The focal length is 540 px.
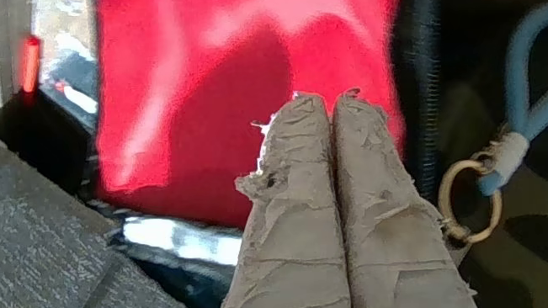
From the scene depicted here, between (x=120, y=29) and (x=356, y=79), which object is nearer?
(x=356, y=79)

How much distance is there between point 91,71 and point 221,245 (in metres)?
0.374

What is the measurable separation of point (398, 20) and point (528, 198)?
3.69 inches

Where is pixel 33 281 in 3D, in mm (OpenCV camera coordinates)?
(-303, 161, 692)

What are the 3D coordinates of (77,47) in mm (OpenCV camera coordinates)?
(-203, -111, 566)

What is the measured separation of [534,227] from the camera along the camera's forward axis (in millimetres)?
218

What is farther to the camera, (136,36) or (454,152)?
(136,36)

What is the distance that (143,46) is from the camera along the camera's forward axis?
361mm

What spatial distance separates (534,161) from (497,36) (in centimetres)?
5.8

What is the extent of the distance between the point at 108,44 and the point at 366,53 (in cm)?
25.1

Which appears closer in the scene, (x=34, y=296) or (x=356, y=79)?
(x=356, y=79)

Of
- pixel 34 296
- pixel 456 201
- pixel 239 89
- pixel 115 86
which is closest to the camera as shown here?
pixel 456 201

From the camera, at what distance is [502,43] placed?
9.27 inches

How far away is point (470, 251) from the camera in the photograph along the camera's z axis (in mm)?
199

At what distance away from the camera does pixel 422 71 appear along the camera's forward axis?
190mm

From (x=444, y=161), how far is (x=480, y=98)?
0.038 metres

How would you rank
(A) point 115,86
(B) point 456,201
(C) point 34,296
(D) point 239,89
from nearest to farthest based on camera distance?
(B) point 456,201, (D) point 239,89, (A) point 115,86, (C) point 34,296

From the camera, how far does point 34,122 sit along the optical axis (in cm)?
78.2

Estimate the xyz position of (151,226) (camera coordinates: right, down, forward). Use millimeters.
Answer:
(-77, 46, 346)

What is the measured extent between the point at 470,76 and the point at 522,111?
26mm

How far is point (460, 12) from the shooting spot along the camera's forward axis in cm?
26.7

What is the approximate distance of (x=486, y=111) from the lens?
22.4 centimetres

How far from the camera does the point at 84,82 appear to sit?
2.027 ft
